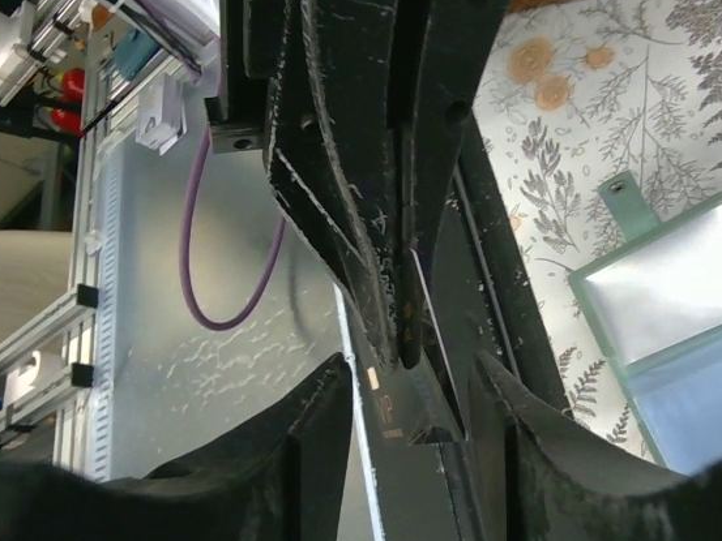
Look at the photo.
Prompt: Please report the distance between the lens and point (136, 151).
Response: 80.8 centimeters.

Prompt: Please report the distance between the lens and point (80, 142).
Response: 94.4 centimeters.

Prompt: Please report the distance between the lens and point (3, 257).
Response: 132.0 centimeters.

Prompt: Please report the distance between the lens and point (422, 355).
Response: 17.3 centimeters.

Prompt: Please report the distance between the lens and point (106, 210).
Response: 81.2 centimeters.

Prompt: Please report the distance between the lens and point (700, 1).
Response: 35.7 centimeters.

